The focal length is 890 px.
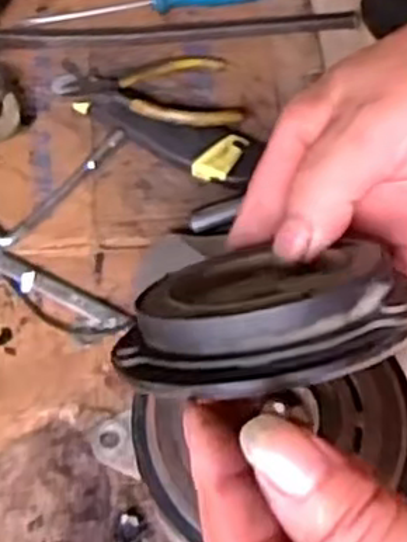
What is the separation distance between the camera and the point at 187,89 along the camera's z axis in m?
0.631

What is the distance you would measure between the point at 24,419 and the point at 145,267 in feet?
0.380

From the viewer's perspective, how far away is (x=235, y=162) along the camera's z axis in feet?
1.925

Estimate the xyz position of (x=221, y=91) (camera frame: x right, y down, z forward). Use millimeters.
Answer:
(13, -129, 632)

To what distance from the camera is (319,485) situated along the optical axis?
21.5 centimetres

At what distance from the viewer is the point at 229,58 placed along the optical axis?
0.643 meters

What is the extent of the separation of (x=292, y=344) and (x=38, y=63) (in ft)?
1.456

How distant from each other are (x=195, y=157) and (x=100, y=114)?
78 millimetres

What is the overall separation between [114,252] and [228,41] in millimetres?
189

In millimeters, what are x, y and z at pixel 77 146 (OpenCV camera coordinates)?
(-87, -85, 603)

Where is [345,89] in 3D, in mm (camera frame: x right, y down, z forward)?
(50, -64, 310)

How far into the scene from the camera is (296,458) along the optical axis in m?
0.218

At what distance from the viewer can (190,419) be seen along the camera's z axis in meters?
0.245

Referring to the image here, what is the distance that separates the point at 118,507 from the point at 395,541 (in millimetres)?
332

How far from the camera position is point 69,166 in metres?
0.598

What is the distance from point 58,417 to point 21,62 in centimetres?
26.1

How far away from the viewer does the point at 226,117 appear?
598 millimetres

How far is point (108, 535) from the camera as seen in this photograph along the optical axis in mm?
514
